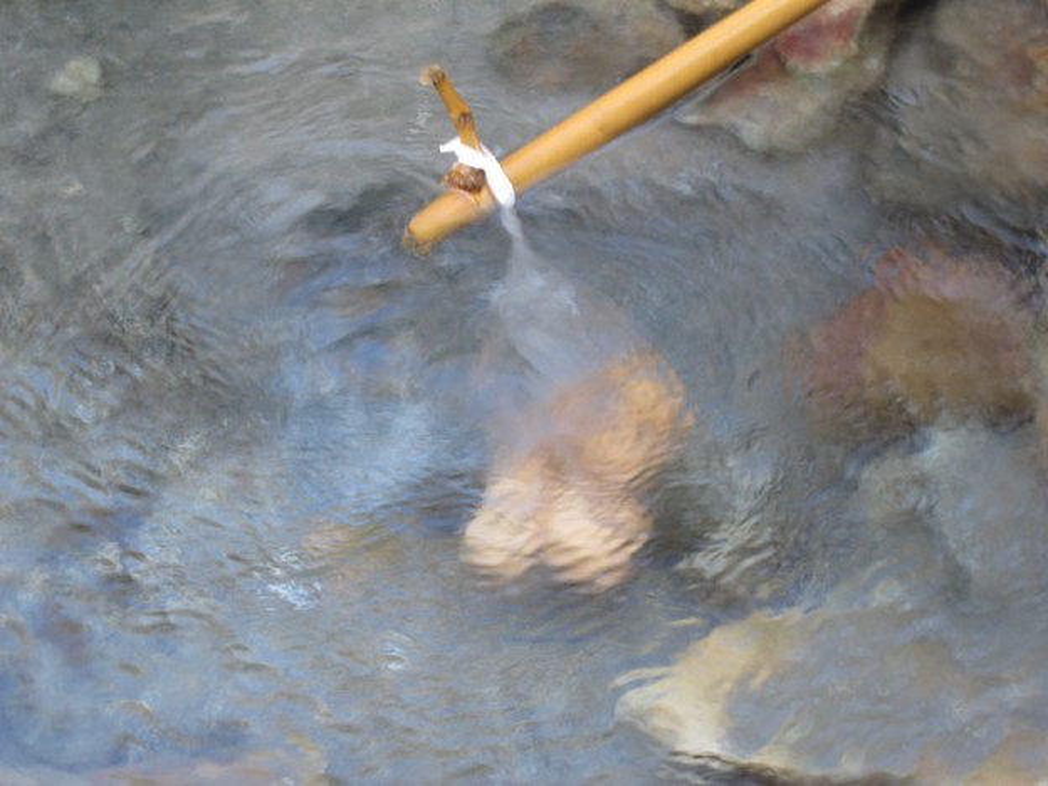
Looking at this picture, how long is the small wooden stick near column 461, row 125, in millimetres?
Estimated 59 mm.
